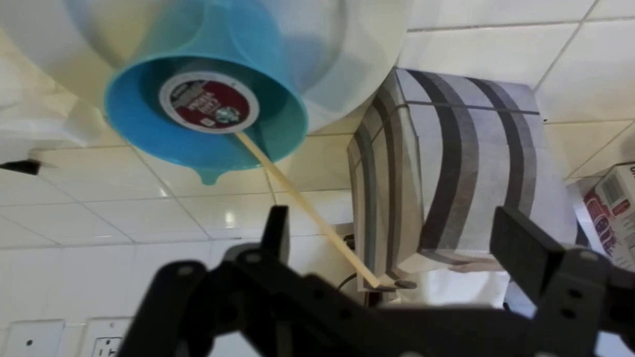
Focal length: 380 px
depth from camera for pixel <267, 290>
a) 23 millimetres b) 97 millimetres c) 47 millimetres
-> b)
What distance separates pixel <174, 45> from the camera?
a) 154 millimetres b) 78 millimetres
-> a)
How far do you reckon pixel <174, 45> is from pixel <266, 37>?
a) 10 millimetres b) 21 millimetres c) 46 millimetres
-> c)
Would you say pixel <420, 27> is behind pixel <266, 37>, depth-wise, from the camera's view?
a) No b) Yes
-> b)
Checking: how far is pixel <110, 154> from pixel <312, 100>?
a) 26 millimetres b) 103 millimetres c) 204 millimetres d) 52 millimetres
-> c)
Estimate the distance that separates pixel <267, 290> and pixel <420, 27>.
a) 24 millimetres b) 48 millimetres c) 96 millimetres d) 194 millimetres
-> d)
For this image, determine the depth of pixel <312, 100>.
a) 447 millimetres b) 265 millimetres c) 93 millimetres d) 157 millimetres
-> b)
